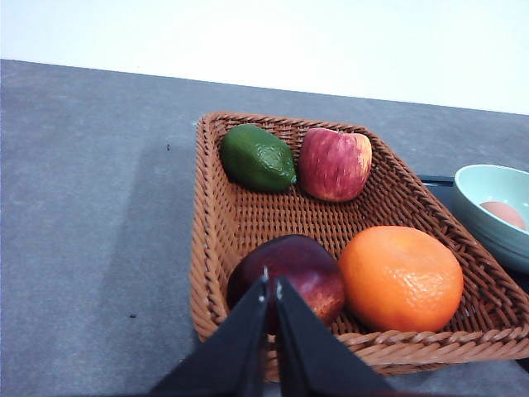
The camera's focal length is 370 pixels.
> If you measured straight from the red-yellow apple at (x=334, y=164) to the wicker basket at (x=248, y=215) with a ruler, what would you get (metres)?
~0.091 m
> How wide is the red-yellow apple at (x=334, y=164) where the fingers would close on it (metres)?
~0.068 m
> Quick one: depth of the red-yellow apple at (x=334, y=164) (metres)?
~0.340 m
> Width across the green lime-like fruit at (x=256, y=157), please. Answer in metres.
~0.057 m
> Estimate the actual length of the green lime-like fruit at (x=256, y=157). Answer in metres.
~0.081 m
